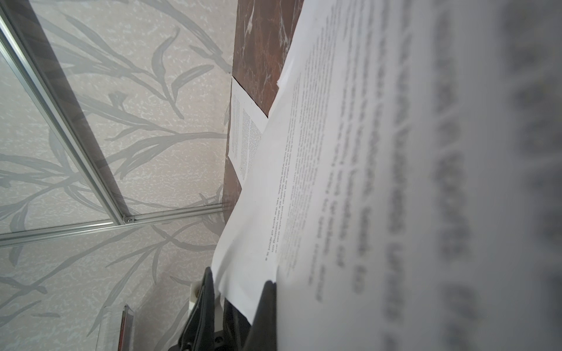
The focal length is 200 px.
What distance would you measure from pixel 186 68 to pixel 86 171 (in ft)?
1.305

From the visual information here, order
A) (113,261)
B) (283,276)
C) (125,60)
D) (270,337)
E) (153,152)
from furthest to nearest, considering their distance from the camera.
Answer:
(113,261) > (153,152) > (125,60) > (283,276) > (270,337)

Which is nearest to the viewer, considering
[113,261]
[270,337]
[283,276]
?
[270,337]

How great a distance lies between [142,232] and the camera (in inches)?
31.86

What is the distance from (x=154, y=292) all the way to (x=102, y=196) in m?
0.358

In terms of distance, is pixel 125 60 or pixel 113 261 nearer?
pixel 125 60

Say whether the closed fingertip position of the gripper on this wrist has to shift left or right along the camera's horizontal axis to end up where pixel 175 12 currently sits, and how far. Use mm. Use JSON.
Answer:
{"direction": "left", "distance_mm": 196}

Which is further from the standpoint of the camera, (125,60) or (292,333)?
(125,60)

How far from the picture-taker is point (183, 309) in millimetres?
694

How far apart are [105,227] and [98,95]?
53.1cm

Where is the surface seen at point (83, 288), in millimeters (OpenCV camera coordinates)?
(-639, 353, 665)

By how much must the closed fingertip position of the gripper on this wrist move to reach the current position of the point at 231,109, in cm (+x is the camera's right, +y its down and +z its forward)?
(-11.1, -21.8, 43.2)

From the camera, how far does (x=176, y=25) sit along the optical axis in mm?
415

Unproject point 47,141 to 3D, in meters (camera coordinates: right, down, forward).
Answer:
(-0.571, -0.085, 0.499)

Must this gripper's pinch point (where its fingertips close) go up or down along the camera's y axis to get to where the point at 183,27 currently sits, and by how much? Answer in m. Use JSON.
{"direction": "up", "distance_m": 0.348}

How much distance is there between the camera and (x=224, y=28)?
0.441 metres

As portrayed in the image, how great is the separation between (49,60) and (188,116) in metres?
0.274

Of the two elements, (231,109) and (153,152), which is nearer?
(231,109)

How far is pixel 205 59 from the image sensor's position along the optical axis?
476 millimetres

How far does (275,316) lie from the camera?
7.3 centimetres

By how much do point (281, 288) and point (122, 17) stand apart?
52.7cm

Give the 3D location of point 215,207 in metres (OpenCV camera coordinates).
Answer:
(-0.266, 0.134, 0.914)

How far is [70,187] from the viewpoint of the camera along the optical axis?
2.027 ft

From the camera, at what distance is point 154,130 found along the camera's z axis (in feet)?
1.876

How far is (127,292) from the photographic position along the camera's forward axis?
0.686 m

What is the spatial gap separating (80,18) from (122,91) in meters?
0.135

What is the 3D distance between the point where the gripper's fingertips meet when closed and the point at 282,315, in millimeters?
69
